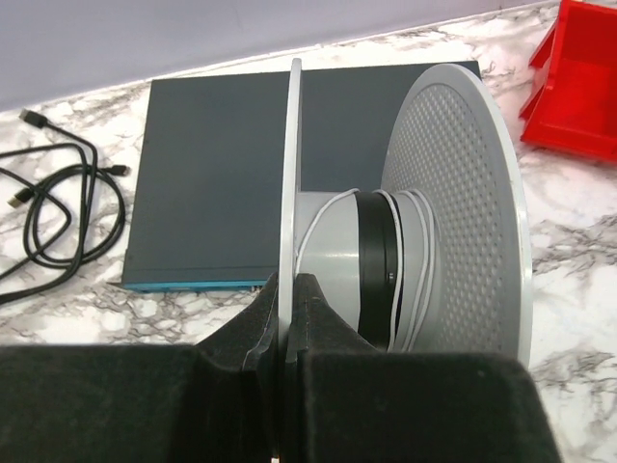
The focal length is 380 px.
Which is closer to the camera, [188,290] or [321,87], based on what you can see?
[188,290]

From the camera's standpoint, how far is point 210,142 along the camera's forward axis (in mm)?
481

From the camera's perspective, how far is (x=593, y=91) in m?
0.512

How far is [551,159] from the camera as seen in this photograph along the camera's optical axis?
49.0 centimetres

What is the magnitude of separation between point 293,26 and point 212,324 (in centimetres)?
43.4

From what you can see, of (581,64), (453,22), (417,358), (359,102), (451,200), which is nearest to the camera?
(417,358)

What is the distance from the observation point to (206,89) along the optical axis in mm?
508

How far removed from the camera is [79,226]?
1.641ft

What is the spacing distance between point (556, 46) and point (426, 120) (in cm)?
40.8

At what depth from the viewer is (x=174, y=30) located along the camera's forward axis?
1.703 ft

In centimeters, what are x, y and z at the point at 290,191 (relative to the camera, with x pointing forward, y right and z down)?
(10.7, -0.6, -1.3)

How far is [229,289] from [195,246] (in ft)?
0.225

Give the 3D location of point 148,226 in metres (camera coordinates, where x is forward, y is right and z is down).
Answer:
(0.450, -0.194, -0.012)

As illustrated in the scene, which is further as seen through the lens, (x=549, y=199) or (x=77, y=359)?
(x=549, y=199)

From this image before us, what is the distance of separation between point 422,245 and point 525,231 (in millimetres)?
55

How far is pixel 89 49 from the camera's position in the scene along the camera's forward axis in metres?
0.520

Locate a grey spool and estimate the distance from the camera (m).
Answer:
(453, 213), 0.147 m

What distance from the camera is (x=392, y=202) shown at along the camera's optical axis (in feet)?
0.564

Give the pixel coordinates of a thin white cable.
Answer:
(311, 227)
